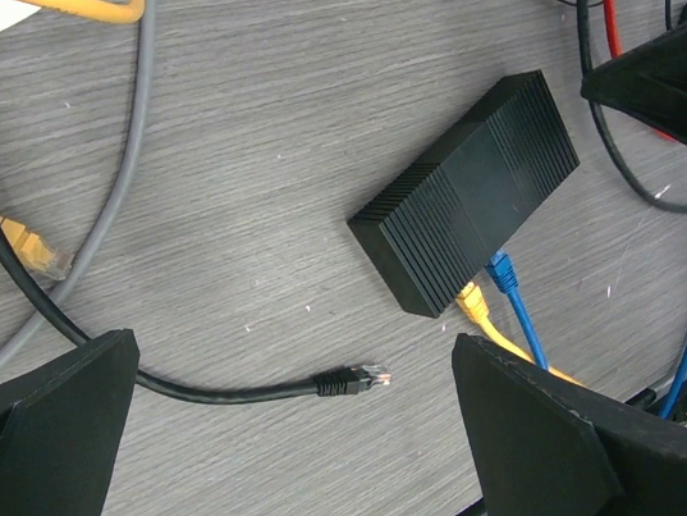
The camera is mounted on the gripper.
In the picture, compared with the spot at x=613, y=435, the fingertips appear higher.
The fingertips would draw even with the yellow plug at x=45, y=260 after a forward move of 0.064 m.
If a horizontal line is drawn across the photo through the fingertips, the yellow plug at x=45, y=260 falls above it.
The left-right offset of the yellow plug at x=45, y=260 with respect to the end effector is 0.099 m to the left.
